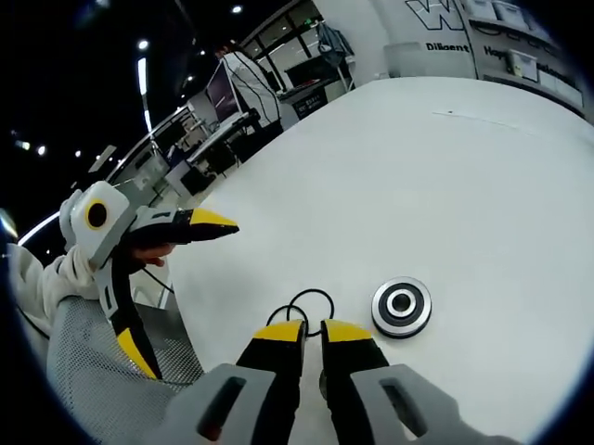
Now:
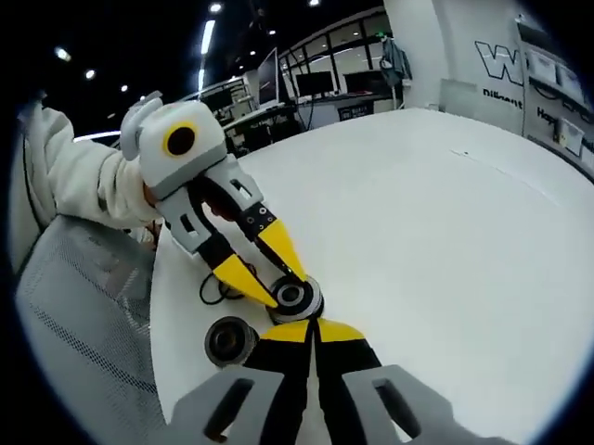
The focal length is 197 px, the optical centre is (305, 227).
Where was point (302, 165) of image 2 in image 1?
[301, 168]
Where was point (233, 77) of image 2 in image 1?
[178, 108]
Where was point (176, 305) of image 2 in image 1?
hidden
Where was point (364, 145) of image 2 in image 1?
[351, 130]
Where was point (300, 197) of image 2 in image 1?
[324, 201]
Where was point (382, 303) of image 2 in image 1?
[467, 274]
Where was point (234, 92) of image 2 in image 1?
[183, 122]
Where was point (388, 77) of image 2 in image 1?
[330, 59]
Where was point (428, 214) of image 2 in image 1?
[456, 180]
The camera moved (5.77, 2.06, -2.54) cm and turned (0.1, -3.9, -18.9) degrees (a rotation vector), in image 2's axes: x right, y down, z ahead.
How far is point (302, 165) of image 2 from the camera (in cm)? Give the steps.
Match in image 1: (301, 168)
Lens distortion: small
With the camera's turn undone = (301, 168) rotated by (-0.1, 3.9, 18.9) degrees = (334, 172)
Disparity in x = 334 - 302 = 32 px
Pixels from centre = 334 - 305 = 29 px
Depth = (focal length * move right - pixels from centre * move ahead) / disparity = (197 * 5.77 - 29 * (-2.54)) / 32 = (1136.69 - (-73.66)) / 32 = 1210.35 / 32 = 37.8 cm
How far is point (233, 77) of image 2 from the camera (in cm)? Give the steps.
Match in image 1: (178, 108)
Lens distortion: too large to triangulate
Depth by eye ~ 398.2 cm
